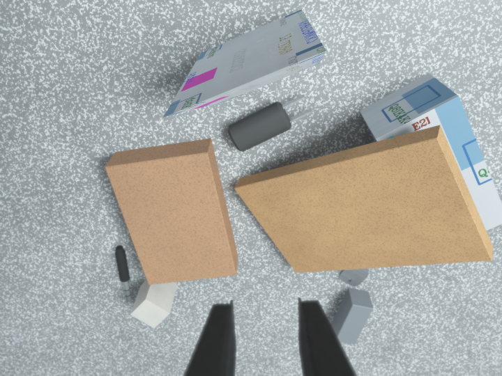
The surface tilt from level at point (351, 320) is 0°.
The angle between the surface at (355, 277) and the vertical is 90°.
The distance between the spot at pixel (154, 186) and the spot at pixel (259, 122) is 9.9 cm.
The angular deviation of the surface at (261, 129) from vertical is 89°.
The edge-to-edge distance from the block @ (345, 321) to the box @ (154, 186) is 11.7 cm.
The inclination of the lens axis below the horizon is 60°.
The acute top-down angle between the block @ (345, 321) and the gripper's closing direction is 74°.
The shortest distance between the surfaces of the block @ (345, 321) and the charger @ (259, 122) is 18.4 cm.
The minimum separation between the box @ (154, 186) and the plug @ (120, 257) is 2.3 cm.
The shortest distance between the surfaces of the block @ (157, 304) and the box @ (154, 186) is 0.7 cm.
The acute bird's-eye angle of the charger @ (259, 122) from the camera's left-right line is 28°.
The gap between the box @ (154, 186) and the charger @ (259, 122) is 1.8 cm.
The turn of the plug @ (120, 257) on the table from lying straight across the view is 90°.
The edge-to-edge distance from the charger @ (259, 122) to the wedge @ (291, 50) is 1.4 cm.
